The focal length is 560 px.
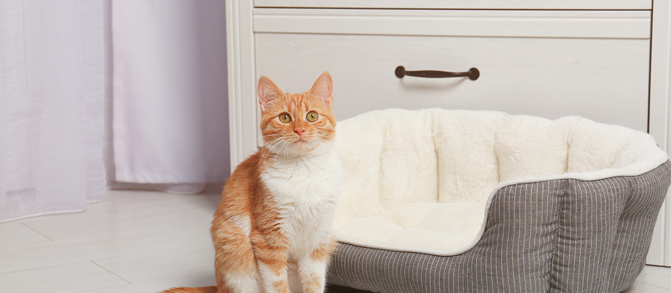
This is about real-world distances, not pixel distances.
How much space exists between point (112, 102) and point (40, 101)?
1.23 feet

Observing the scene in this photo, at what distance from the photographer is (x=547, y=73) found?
1.37 meters

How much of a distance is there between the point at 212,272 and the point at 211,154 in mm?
903

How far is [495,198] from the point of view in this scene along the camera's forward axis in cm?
96

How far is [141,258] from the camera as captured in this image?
1.38 meters

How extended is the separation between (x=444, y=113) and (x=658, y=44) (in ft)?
1.65

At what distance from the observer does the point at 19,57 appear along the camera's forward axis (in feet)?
5.67

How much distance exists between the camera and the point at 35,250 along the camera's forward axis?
1441 millimetres

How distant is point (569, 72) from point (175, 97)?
4.48 feet

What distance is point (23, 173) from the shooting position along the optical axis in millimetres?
1762

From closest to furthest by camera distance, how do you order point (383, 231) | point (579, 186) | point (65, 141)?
point (579, 186)
point (383, 231)
point (65, 141)

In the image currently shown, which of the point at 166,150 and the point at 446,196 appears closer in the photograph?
the point at 446,196

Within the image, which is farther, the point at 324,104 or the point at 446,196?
the point at 446,196

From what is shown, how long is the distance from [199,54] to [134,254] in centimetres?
92

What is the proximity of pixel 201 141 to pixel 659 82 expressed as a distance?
1.51 metres

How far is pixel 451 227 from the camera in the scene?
1.26 meters

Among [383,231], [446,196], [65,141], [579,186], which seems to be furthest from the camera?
[65,141]

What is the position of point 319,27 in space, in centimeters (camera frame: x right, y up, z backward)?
(-4, 32, -150)

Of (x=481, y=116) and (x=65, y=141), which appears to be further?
(x=65, y=141)

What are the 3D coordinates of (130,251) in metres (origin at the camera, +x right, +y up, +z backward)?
(-0.52, -0.27, -1.43)

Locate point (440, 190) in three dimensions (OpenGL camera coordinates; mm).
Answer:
(274, -114, -1475)

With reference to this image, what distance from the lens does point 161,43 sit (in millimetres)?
2041

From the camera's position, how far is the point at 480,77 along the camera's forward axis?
1421 millimetres
